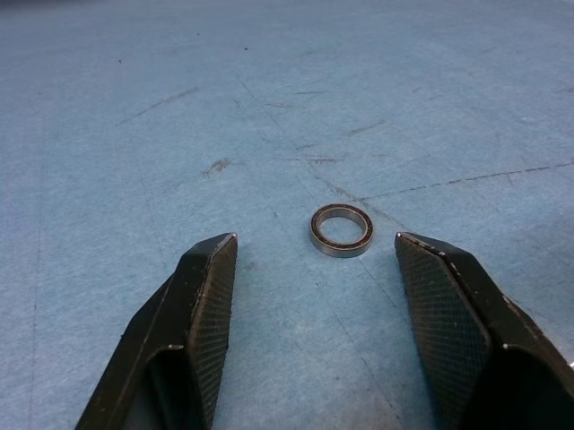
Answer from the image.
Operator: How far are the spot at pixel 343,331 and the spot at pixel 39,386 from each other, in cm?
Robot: ~7.6 centimeters
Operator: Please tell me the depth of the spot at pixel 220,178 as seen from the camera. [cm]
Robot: ~13.4 centimeters
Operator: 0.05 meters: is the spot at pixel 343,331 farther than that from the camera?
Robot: Yep
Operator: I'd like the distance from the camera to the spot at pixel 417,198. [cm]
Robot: ~12.4 centimeters
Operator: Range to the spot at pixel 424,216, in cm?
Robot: ~11.8 centimeters
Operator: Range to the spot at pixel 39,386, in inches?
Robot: ~3.3 inches
